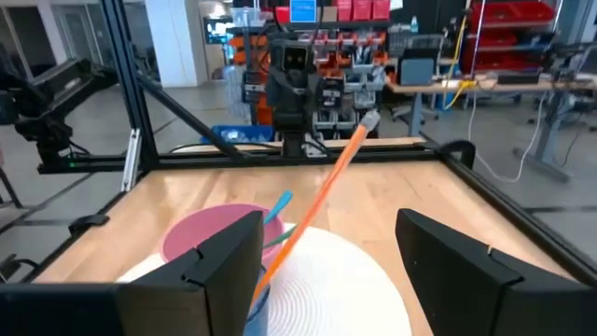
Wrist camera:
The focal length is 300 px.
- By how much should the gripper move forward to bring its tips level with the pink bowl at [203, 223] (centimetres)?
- 27.4 cm along the approach axis.
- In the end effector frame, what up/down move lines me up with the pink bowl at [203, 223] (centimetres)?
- 16.3 cm down in the wrist view.
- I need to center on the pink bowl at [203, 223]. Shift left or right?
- Going by the photo, left.
